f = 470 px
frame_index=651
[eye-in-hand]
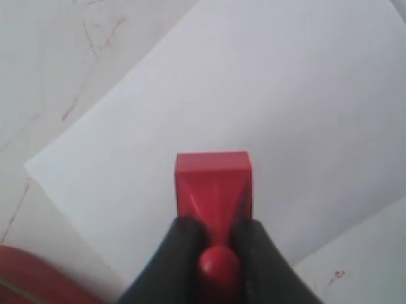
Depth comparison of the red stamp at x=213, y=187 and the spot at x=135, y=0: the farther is the spot at x=135, y=0.
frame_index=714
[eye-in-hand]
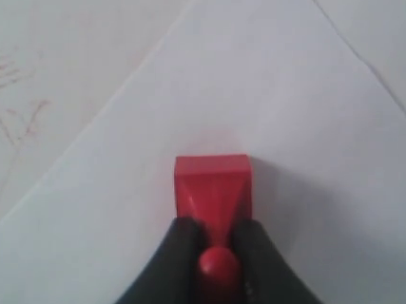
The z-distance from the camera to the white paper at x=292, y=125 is 123 millimetres.
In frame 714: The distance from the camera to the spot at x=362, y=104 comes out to 121 millimetres.
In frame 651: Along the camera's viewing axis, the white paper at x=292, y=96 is 171 millimetres out.
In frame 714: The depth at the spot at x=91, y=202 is 130 millimetres.
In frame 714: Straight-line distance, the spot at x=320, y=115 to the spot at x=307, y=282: 49 millimetres.
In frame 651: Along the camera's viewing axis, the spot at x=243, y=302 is 102 millimetres out.
